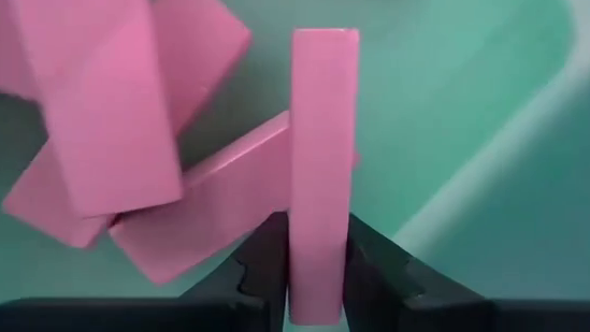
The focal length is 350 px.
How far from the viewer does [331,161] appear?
0.254 ft

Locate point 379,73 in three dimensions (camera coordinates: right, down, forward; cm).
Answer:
(3.0, -3.2, 12.3)

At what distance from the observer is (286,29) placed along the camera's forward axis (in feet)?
0.358

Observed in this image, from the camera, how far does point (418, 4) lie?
0.395ft

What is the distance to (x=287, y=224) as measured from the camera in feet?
0.312

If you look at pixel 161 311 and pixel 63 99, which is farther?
pixel 63 99

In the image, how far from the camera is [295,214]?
80 mm

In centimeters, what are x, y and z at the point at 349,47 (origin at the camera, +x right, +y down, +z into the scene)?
(1.1, -2.4, 7.2)

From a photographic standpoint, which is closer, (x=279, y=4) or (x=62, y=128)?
(x=62, y=128)

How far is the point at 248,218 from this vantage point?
0.333ft

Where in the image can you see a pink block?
(322, 167)

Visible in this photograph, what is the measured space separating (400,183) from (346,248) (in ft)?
0.200

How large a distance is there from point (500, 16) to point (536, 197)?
0.088 meters

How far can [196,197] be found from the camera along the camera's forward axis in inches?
3.78

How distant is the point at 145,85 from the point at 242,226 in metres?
0.048

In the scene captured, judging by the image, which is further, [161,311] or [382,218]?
[382,218]

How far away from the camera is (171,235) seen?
9.8cm

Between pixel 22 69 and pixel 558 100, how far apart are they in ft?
0.630
